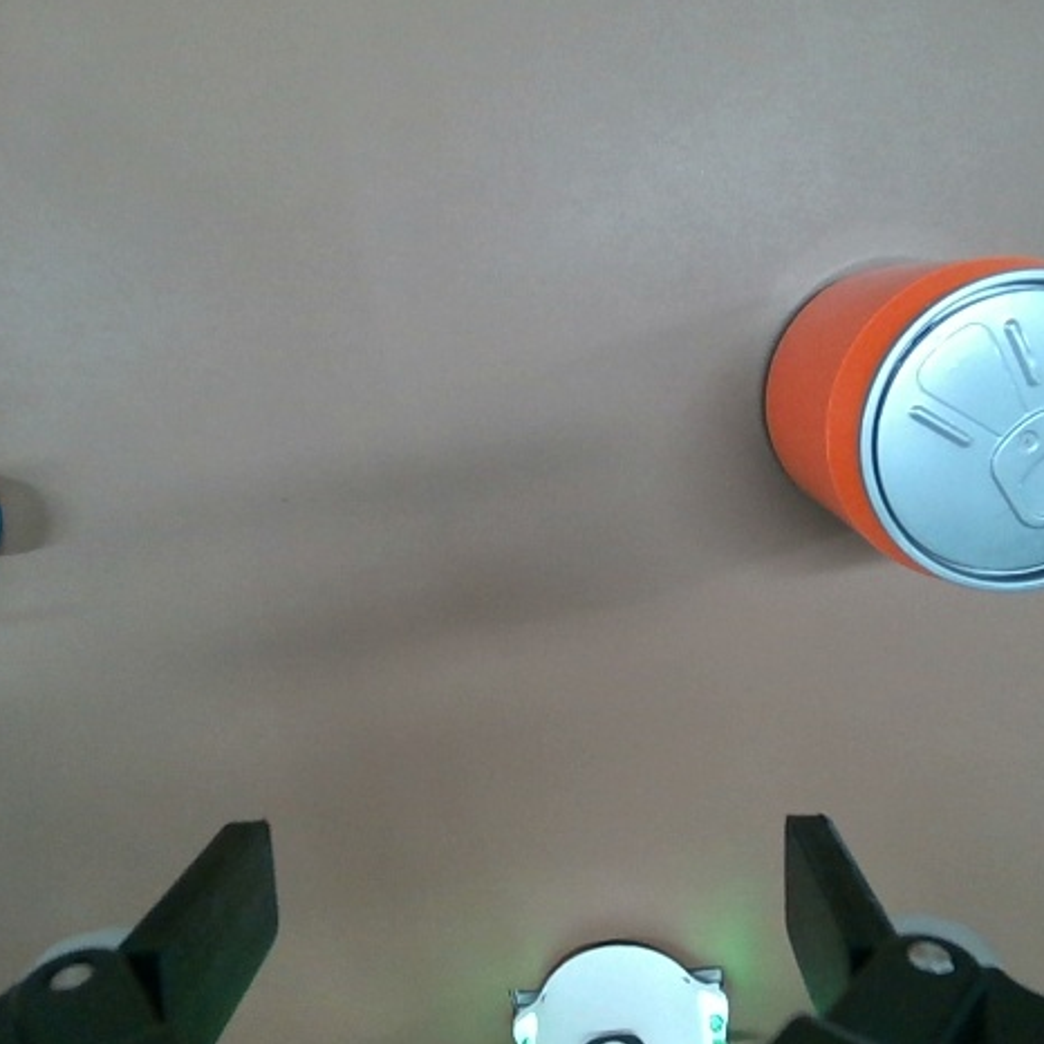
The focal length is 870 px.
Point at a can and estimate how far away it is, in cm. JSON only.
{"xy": [977, 411], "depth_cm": 42.8}
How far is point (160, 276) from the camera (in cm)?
61.0
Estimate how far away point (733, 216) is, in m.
0.596
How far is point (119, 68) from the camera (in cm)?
57.6
